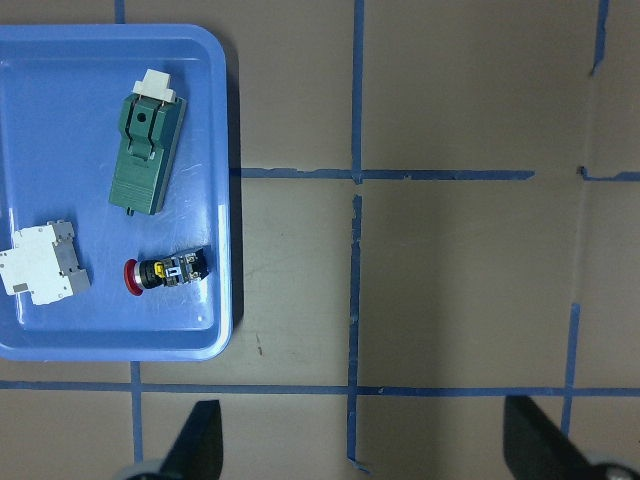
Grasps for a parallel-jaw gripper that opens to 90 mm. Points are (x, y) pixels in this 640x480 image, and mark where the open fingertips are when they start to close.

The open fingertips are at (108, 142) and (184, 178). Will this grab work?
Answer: Yes

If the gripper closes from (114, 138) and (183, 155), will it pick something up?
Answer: Yes

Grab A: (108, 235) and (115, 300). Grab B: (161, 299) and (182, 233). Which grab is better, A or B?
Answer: B

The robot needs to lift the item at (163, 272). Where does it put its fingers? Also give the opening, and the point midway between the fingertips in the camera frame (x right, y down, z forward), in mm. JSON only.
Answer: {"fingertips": [[164, 244], [174, 289]], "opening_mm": 48, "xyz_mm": [-162, 28, 477]}

